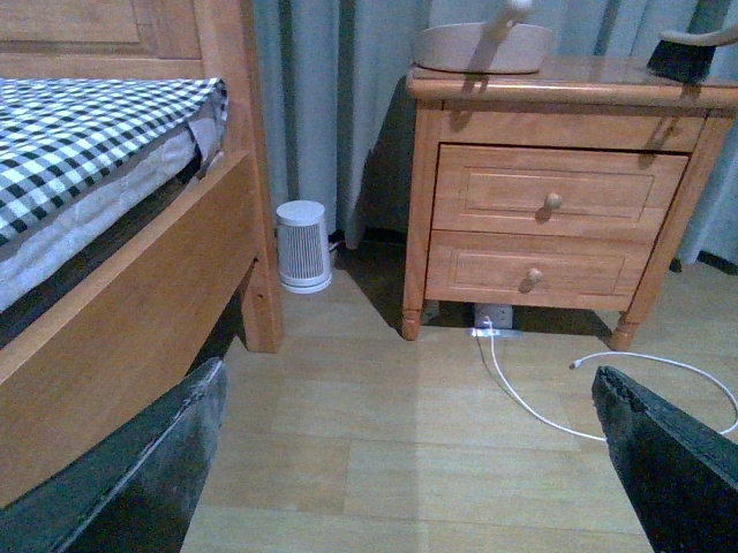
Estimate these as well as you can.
the checked mattress distance from viewpoint: 15 in
the small white heater at 302,245–pixel 319,288 distance: 5 in
small black-bristled brush visible: yes
